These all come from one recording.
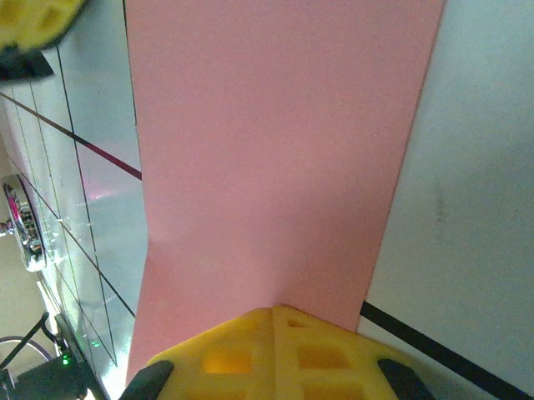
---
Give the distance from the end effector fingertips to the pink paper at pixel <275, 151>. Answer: approximately 5.0 centimetres
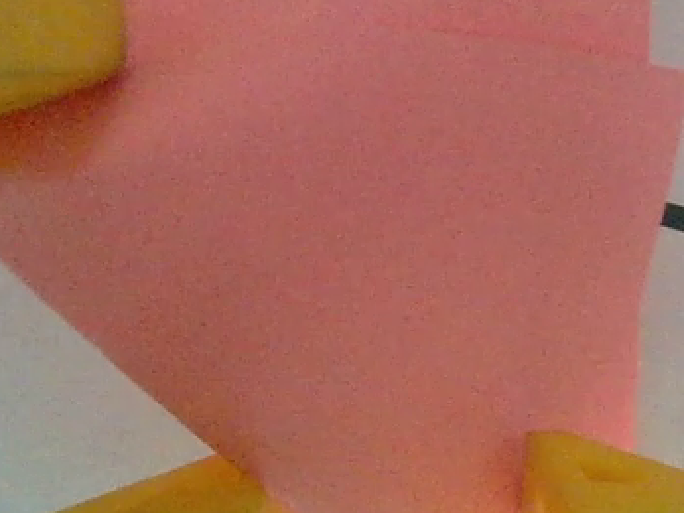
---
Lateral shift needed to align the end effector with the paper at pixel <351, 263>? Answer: left: 0.8 centimetres
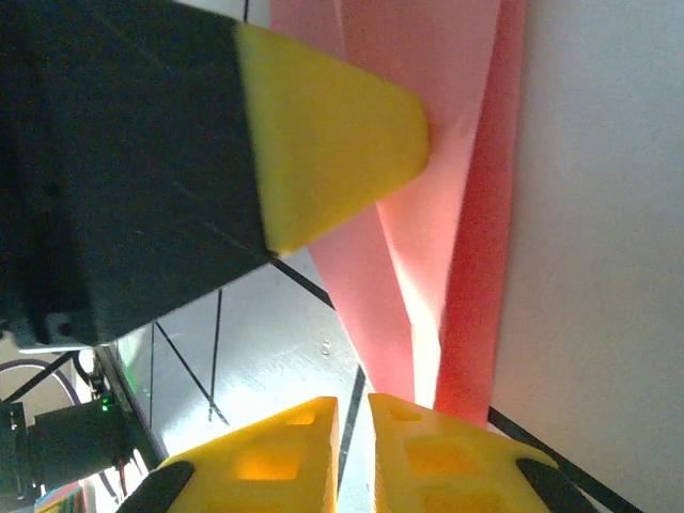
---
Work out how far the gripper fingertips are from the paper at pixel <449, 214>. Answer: approximately 5.2 centimetres
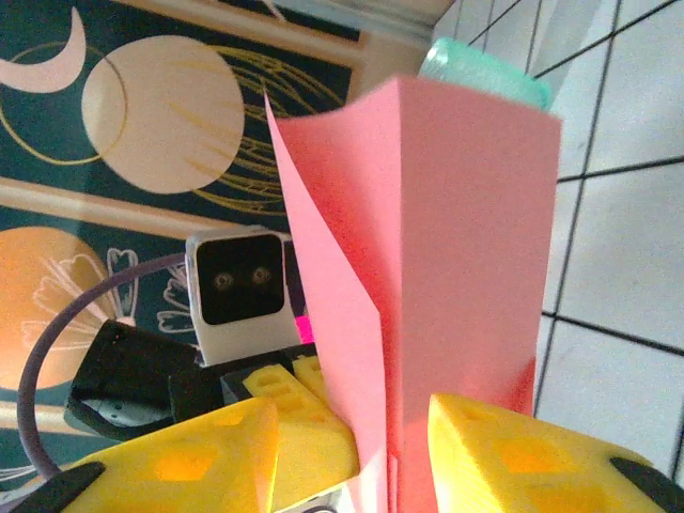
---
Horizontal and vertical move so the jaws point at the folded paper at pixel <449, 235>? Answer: right: 2.5 centimetres, up: 3.0 centimetres
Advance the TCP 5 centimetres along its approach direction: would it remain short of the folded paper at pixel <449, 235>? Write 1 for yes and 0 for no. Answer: 0
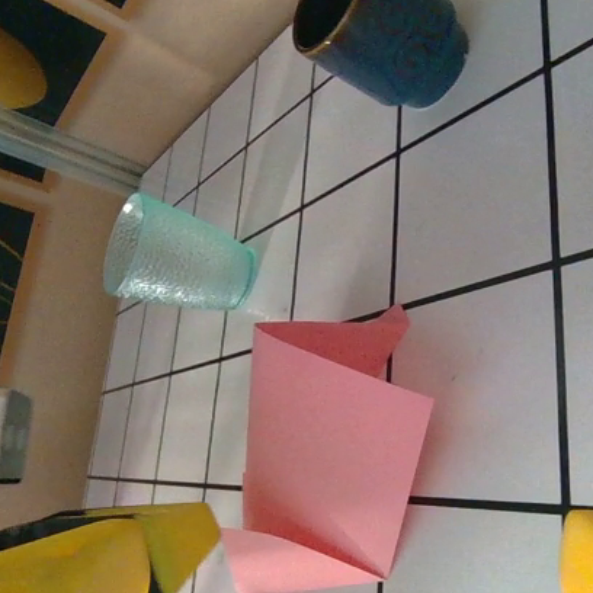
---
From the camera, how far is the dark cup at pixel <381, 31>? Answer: approximately 28.0 centimetres
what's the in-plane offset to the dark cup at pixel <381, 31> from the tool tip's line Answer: right: 1.9 centimetres, up: 8.1 centimetres
